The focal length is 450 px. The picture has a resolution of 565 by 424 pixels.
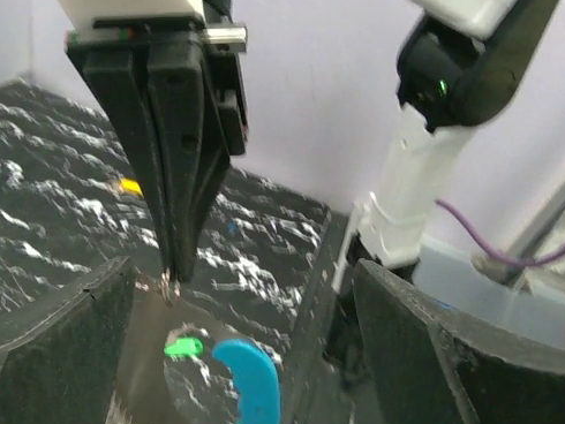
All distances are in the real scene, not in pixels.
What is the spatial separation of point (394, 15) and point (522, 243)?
457 mm

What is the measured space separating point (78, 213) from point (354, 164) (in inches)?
19.33

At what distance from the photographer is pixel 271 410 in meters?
0.26

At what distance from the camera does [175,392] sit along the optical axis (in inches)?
19.26

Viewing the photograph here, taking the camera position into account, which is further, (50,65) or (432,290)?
(50,65)

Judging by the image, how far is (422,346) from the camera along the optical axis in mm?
94

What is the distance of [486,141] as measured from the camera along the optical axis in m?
0.78

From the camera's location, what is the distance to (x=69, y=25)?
0.86m

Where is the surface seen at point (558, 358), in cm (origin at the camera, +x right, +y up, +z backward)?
(4.2, -2.3, -7.2)

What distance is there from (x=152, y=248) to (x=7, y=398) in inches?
23.48

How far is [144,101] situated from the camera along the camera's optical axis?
0.20 metres

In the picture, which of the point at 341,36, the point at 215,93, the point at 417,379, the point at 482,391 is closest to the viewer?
the point at 482,391

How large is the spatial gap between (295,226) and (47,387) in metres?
0.72

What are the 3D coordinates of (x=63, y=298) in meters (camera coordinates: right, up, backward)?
(-0.050, -0.020, -0.099)

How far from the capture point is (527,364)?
2.60 inches

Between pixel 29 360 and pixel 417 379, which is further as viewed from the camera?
pixel 417 379

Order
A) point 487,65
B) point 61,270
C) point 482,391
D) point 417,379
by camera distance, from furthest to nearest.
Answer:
point 61,270 > point 487,65 > point 417,379 > point 482,391

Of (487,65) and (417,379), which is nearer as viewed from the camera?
(417,379)

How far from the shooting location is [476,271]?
0.86 metres

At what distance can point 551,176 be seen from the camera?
0.78 metres

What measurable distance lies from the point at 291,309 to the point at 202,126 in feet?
1.49

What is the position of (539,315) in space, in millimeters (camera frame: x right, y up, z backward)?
(444, -179, -811)

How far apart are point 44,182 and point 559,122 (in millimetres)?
816
